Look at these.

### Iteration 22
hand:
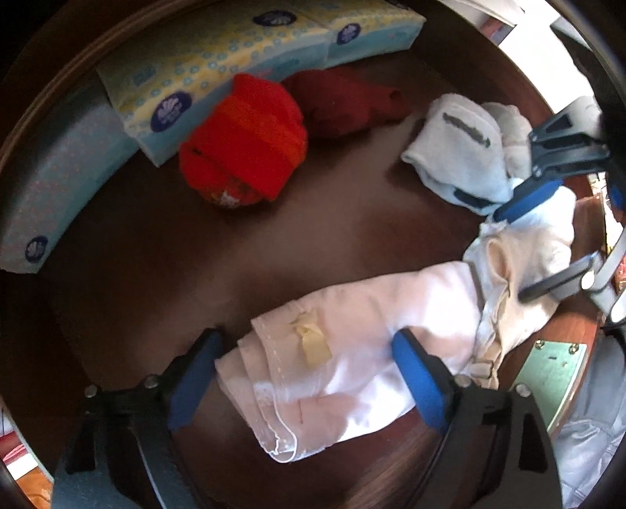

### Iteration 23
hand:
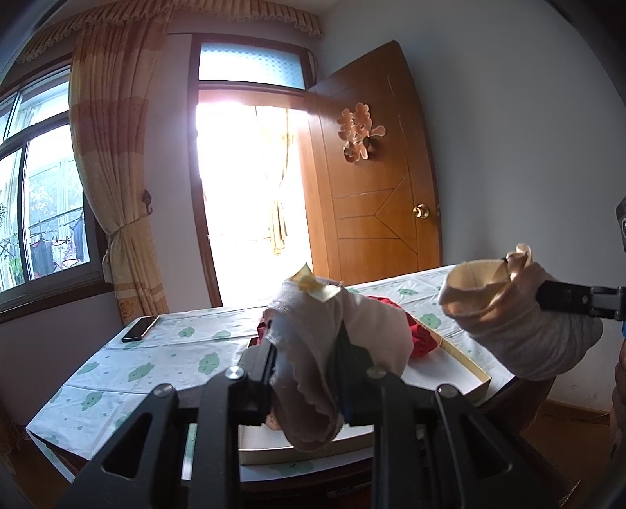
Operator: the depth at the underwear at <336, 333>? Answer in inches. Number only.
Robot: 3.9
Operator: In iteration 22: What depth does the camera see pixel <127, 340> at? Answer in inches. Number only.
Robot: 5.1
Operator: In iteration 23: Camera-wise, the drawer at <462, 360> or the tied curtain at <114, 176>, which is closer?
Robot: drawer
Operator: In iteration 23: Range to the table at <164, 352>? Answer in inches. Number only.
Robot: 16.7
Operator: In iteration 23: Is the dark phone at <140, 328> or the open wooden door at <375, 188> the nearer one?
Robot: dark phone
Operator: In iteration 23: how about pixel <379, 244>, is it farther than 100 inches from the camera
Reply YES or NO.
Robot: NO
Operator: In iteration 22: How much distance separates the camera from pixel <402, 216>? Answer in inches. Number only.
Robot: 6.1
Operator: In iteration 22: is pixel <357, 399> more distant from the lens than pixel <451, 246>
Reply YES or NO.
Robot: NO
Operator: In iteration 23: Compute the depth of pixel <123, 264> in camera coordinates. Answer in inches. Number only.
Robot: 33.3
